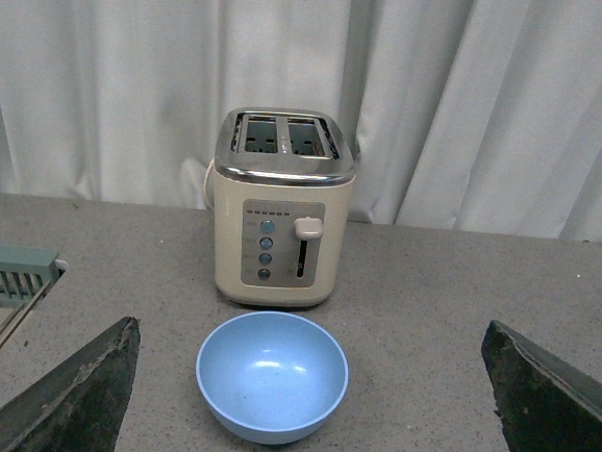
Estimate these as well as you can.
Input: I want to know the distance between the gripper fingertips and the toaster. (Unit: inches)
Output: It measures 13.0 in.
Input: What horizontal-and-vertical displacement aligns the gripper with the blue bowl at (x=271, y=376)? (Unit: inches)
Output: Needs 0.3 in left and 9.9 in down to point at the blue bowl.
Input: What distance is the blue bowl from the camera at? (Unit: inches)
Output: Somewhere near 16.8 in.
